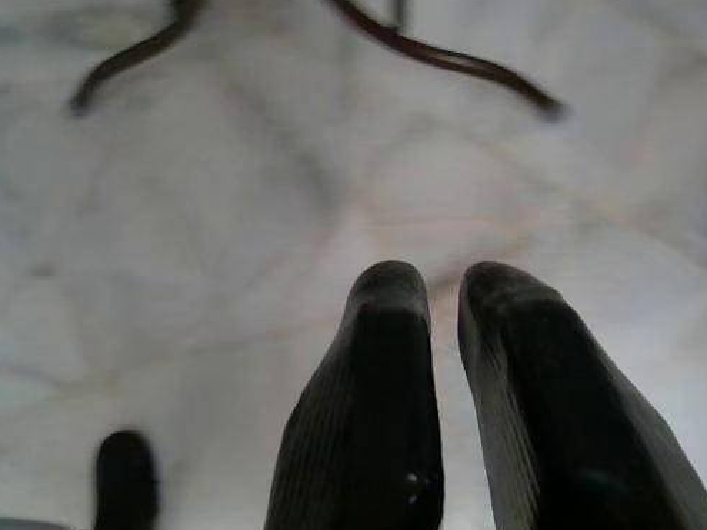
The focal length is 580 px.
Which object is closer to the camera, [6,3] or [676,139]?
[676,139]

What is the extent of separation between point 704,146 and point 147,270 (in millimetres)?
760

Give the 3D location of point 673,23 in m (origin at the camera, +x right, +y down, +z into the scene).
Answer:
(0.441, -0.332, 0.775)

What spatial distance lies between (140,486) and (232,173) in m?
0.41

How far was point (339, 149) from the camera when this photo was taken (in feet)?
2.55

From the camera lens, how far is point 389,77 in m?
0.79

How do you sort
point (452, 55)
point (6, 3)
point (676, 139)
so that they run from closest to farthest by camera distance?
point (452, 55) → point (676, 139) → point (6, 3)

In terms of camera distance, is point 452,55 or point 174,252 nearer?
point 452,55

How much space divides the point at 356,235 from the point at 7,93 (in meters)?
0.56

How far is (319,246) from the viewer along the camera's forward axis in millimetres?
747

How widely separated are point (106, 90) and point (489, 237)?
0.58 metres

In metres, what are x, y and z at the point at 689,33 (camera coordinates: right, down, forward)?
(0.460, -0.317, 0.772)

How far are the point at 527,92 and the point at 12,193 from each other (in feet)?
2.35

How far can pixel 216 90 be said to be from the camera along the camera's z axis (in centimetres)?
81.3

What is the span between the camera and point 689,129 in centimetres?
75.5

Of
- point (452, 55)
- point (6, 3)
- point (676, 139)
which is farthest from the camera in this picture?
point (6, 3)

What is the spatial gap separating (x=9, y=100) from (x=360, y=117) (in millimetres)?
517

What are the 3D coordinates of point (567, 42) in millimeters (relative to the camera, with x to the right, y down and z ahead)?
(295, -307, 779)

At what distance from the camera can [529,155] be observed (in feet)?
2.46

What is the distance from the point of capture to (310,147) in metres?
0.78

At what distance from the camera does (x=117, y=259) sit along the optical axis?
781 millimetres

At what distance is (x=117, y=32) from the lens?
2.747 feet

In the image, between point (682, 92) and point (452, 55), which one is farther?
point (682, 92)
